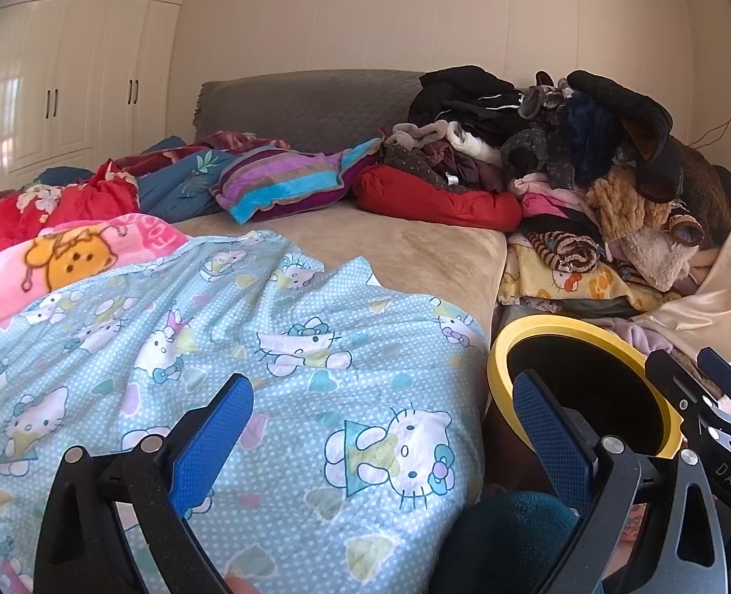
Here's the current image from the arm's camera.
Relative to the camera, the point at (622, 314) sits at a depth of 28.5 inches.
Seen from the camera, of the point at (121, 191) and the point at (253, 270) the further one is the point at (121, 191).
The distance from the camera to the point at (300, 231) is 28.1 inches.
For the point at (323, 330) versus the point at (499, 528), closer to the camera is the point at (499, 528).
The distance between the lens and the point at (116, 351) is 10.8 inches.
